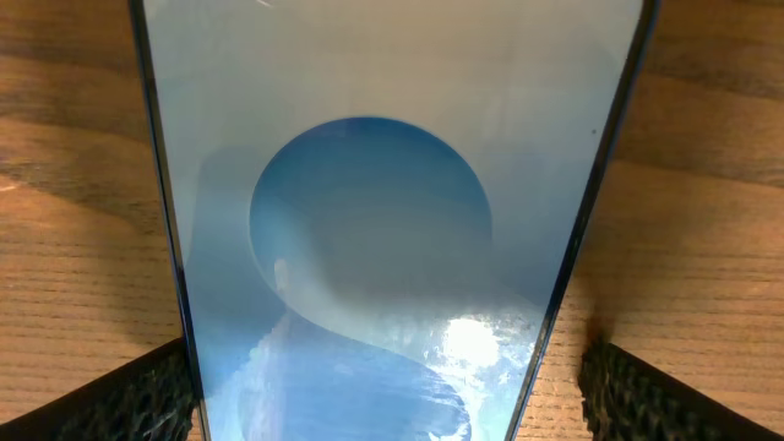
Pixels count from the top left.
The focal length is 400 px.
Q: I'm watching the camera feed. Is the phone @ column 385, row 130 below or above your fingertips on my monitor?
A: Above.
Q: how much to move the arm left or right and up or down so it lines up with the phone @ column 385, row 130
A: 0.001 meters left, 0.055 meters up.
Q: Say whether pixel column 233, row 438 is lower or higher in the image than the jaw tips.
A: Lower.
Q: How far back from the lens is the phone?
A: ~0.073 meters.
